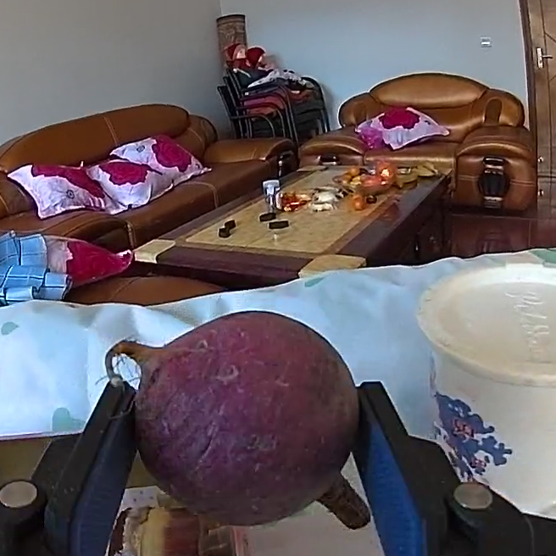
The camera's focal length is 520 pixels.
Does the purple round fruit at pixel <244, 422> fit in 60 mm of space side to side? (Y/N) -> Y.
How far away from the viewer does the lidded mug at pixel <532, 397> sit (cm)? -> 15.6 cm.
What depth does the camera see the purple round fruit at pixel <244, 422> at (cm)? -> 9.1 cm.
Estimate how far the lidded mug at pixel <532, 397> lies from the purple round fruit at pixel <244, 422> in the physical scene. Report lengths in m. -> 0.121 m.
